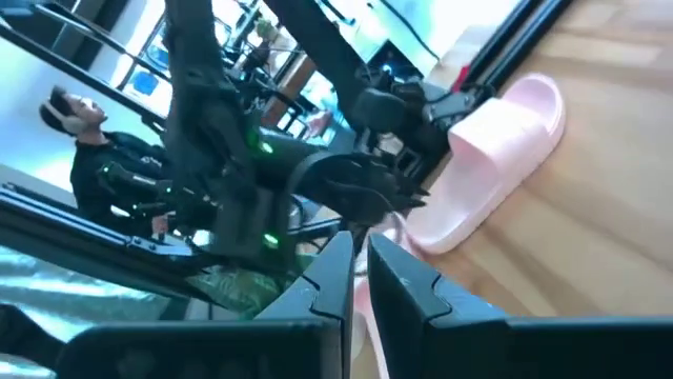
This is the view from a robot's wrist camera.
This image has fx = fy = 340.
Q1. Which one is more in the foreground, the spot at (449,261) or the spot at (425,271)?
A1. The spot at (425,271)

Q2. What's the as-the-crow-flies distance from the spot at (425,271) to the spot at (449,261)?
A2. Approximately 365mm

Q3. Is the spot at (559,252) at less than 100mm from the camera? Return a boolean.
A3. False

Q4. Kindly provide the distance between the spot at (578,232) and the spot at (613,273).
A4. Approximately 47mm

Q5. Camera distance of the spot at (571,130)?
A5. Approximately 375mm

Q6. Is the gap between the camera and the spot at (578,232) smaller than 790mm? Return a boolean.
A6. True

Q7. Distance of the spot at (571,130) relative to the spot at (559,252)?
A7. Approximately 143mm

